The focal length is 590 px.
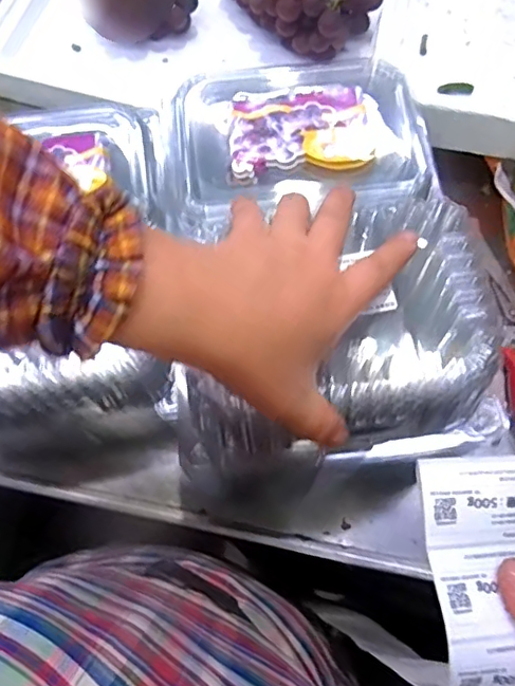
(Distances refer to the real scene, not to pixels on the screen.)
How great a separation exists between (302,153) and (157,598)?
12.18 inches

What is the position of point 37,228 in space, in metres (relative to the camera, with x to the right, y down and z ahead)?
(-0.079, -0.041, 0.213)

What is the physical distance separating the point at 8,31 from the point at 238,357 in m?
0.629

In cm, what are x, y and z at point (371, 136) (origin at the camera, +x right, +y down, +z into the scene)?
(8.5, -15.4, 44.0)

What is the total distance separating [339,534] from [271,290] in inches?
12.43

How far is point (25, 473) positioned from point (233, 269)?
1.205ft

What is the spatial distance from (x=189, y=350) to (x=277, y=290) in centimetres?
5.2

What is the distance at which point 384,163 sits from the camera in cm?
43.4

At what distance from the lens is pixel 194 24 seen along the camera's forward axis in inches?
27.61

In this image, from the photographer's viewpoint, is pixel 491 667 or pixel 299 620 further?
pixel 299 620

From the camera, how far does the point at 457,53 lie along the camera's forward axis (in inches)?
24.01

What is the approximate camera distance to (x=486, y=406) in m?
0.379

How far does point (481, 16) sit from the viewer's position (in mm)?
629

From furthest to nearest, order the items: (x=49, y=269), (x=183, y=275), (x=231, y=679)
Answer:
(x=231, y=679)
(x=183, y=275)
(x=49, y=269)

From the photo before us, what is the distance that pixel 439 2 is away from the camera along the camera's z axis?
63.8 centimetres

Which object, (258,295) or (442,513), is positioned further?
(442,513)

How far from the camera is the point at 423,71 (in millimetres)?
600

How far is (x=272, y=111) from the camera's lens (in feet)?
1.450

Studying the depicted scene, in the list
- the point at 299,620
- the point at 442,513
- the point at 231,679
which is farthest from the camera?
the point at 299,620

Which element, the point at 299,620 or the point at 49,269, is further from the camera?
the point at 299,620

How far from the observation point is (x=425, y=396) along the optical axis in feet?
1.092

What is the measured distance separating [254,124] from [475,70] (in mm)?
304

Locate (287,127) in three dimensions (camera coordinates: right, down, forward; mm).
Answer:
(22, -160, 437)
